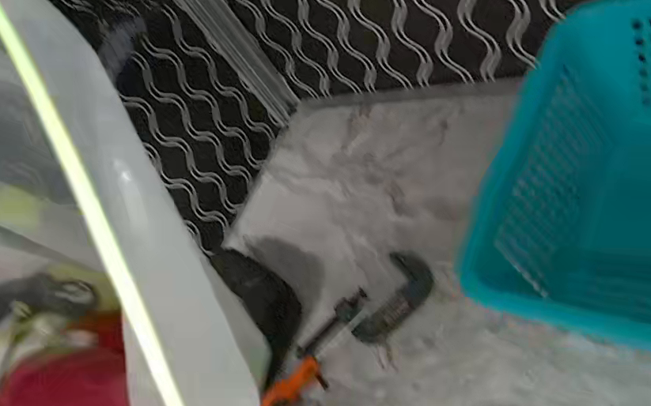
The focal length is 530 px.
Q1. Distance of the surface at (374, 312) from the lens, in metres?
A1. About 0.546 metres

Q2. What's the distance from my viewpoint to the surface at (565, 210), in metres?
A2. About 0.488 metres

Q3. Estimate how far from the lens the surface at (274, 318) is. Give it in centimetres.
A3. About 55.5 centimetres

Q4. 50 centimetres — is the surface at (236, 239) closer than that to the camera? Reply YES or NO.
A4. NO

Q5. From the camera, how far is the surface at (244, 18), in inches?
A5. About 30.8 inches

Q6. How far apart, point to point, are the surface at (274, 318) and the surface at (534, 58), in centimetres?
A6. About 39.0 centimetres

